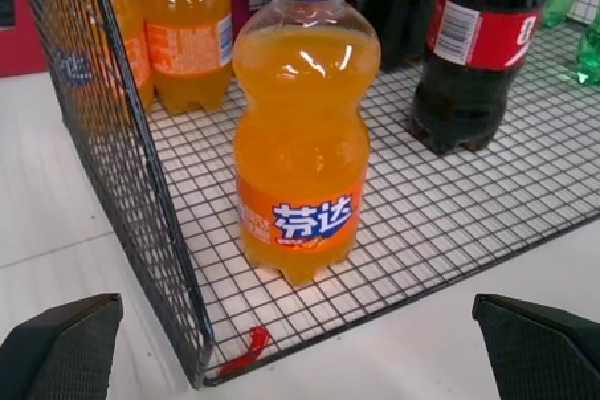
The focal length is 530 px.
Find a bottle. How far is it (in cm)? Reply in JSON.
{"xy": [307, 52], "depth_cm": 19.9}
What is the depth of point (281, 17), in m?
0.198
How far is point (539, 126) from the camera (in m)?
0.392
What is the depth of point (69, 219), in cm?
32.1
